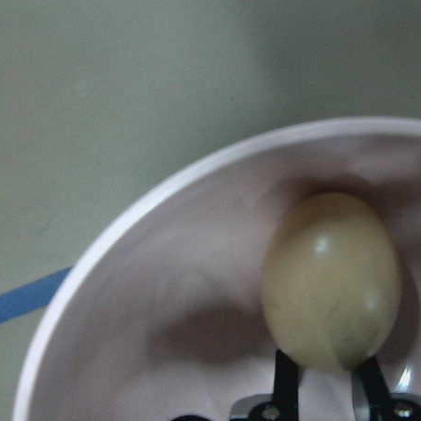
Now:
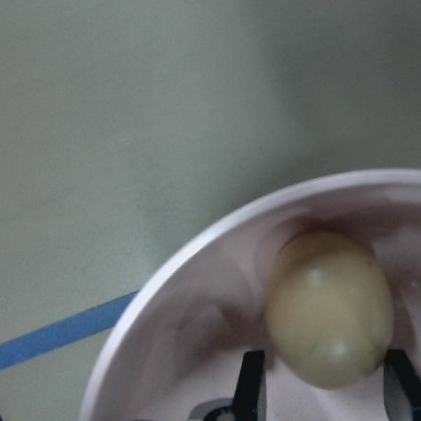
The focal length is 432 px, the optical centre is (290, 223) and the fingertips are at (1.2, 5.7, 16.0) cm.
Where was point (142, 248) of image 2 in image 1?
[104, 209]
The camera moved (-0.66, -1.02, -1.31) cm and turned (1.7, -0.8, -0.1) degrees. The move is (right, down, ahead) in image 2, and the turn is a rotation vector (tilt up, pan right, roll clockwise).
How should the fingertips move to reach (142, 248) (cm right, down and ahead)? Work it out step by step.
In image 1: (104, 209)
Lens distortion: small
With the camera's turn undone = (104, 209) rotated by (-1.7, 0.8, 0.1) degrees = (111, 222)
Parallax in x = 111 - 142 = -31 px
Pixels from centre = 111 - 290 = -179 px
Depth = (focal length * move right - pixels from centre * move ahead) / parallax = (432 * (-0.66) - (-179) * (-1.31)) / (-31) = (-285.12 - 234.49) / (-31) = -519.61 / (-31) = 16.8 cm
Right of the camera = (x - centre x) * depth / focal length = (142 - 290) * 16.8 / 432 = -5.8 cm
Down from the camera = (y - centre y) * depth / focal length = (248 - 223) * 16.8 / 432 = 1.0 cm
Offset = (right, down, depth) - fingertips = (-5.8, 1.0, 16.8) - (1.2, 5.7, 16.0) = (-7.0, -4.7, 0.8) cm
Between the fingers? no
